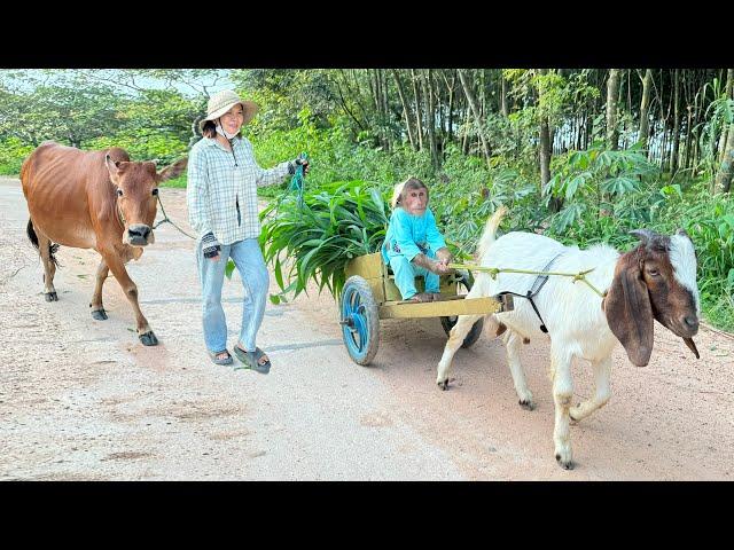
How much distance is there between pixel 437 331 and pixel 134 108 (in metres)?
4.07

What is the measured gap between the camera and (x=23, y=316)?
519 cm

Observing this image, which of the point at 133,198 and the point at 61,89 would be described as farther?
the point at 61,89

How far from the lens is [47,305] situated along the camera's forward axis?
217 inches

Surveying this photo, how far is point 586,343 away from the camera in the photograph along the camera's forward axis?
3289 mm

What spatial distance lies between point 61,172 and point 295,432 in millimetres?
2990

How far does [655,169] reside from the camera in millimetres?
5992

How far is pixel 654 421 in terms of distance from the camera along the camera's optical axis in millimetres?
3787

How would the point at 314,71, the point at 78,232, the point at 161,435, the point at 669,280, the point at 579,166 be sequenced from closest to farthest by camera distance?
the point at 669,280
the point at 161,435
the point at 78,232
the point at 579,166
the point at 314,71

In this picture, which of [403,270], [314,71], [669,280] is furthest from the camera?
[314,71]

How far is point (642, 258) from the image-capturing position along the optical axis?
290 cm

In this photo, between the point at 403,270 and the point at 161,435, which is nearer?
the point at 161,435

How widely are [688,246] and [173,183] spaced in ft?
24.2

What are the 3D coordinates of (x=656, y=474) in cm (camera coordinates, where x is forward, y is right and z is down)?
(321, 129, 89)

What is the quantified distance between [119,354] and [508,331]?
241 centimetres

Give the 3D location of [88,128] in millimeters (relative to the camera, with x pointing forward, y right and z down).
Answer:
(7328, -2819, -1482)

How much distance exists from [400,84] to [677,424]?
8.15 metres

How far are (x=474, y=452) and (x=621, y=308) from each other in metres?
0.97

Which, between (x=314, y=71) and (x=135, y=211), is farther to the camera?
(x=314, y=71)

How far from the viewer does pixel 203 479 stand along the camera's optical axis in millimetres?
3072

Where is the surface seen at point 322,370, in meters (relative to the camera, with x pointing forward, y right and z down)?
(4.44, -0.27, 0.59)

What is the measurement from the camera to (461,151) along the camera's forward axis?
33.2ft

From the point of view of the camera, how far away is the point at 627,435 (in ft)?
11.9
